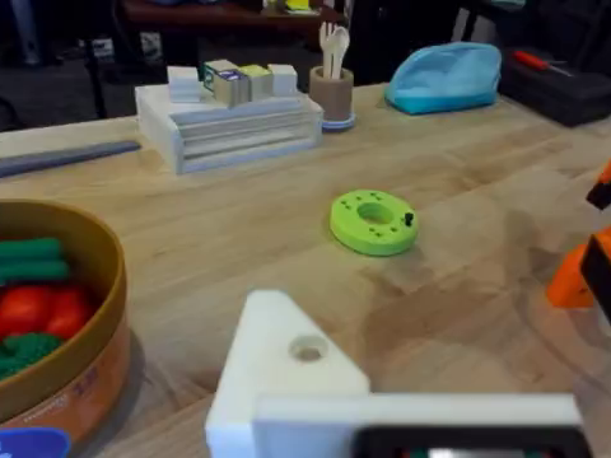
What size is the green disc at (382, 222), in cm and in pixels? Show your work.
Actual size ~ 8.7 cm
Opposite edges: (330, 222), (418, 222)
Size in pixels = 418 - 330 = 88 px
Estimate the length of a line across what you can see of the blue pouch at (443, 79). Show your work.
Actual size ~ 9.6 cm
Opposite edges: (440, 46), (446, 110)
Size in pixels = sqrt((446 - 440)**2 + (110 - 46)**2) = 64 px
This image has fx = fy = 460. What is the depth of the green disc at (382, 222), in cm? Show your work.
Distance from the camera = focal length * actual size / size in pixels = 460 * 8.7 / 88 = 45.5 cm
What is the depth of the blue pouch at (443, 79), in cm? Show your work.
Distance from the camera = focal length * actual size / size in pixels = 460 * 9.6 / 64 = 69.0 cm
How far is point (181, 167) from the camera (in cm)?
48.8
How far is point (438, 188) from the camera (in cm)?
56.0
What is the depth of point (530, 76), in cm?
82.1
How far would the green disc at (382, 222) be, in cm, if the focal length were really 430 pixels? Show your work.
Distance from the camera = focal length * actual size / size in pixels = 430 * 8.7 / 88 = 42.5 cm
